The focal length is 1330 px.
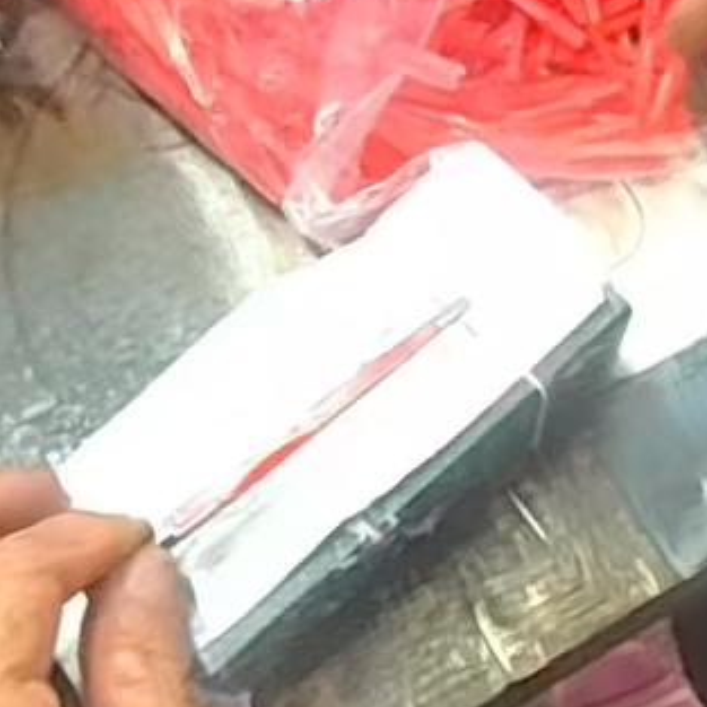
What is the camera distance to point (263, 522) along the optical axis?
1.011ft

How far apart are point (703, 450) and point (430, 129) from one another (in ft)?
0.381

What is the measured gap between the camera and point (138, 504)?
300mm

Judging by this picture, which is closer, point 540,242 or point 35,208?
point 540,242

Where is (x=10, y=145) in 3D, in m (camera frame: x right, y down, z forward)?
(-0.101, -0.062, 0.403)

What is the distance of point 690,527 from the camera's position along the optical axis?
0.338 meters

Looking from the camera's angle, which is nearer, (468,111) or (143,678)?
(143,678)

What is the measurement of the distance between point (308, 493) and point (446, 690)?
6.4 cm

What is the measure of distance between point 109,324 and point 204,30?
85mm

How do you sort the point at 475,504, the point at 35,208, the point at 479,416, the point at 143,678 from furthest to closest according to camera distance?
the point at 35,208
the point at 475,504
the point at 479,416
the point at 143,678

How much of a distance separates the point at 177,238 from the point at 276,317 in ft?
0.232

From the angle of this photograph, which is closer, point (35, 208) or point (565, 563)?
point (565, 563)

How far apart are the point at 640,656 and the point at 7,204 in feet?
2.205

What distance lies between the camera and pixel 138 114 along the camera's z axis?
403 mm

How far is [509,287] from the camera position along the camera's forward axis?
323mm

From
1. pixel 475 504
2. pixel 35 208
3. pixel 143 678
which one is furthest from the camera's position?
pixel 35 208

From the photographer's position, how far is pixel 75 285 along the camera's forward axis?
381mm

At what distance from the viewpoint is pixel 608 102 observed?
0.385 meters

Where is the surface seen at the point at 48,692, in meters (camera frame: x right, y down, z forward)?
(-0.053, 0.059, 0.248)

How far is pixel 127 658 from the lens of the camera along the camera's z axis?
26.6 cm

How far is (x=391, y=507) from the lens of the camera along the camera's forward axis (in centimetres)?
30.5

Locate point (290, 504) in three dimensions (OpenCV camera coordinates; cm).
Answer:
(-1.4, 3.4, 31.0)

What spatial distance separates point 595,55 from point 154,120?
0.133 meters
